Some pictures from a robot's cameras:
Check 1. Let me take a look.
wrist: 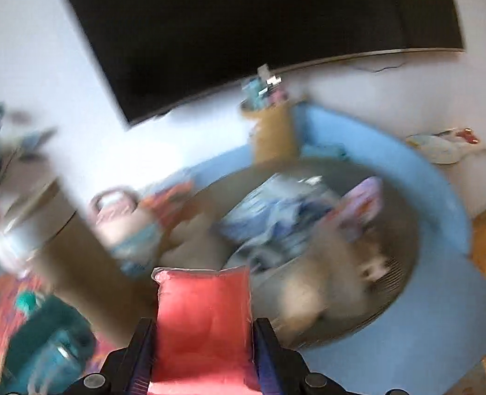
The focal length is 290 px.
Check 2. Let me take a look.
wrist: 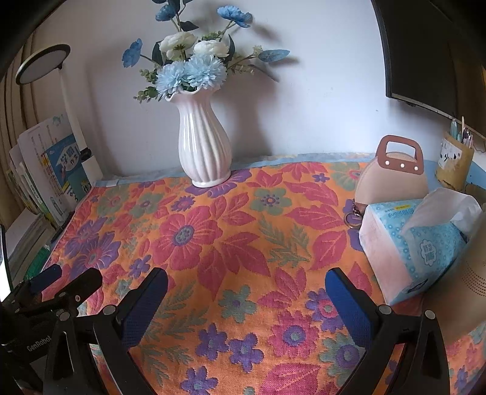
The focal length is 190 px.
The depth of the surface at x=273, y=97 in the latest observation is 334 mm.
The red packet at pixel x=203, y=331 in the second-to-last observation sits 99 mm from the camera.
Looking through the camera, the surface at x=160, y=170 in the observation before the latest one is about 637 mm away.
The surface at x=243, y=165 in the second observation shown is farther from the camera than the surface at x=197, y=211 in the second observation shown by 106 mm.
